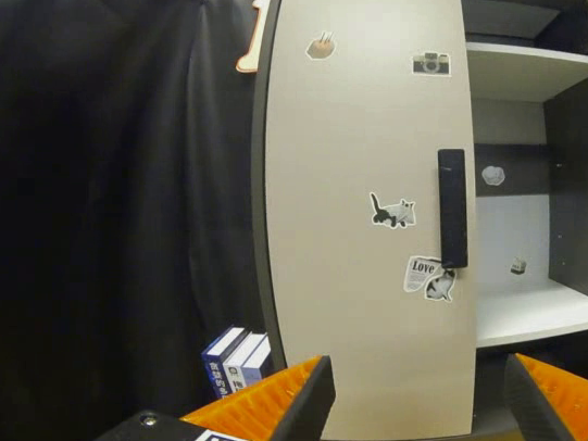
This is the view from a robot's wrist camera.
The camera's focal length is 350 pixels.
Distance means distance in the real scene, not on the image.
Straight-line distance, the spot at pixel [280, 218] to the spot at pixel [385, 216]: thirteen centimetres.
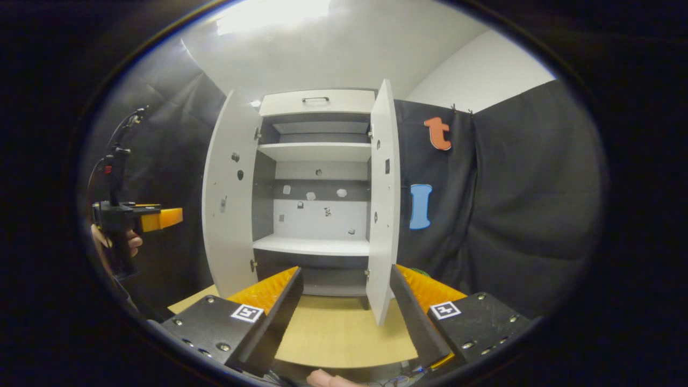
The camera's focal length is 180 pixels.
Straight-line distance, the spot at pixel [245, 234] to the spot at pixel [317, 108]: sixty-five centimetres.
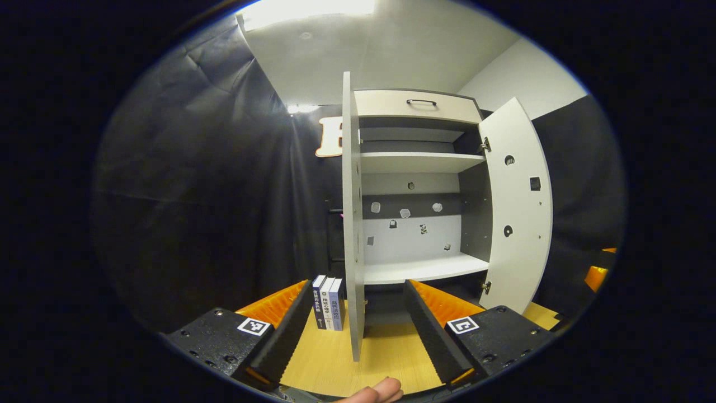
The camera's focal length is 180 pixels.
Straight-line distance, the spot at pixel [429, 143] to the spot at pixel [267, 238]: ninety-nine centimetres.
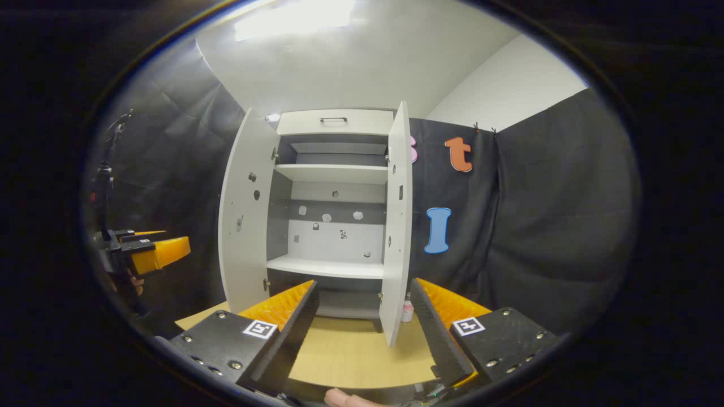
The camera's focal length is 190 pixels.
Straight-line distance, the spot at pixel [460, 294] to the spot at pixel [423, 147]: one hundred eighteen centimetres.
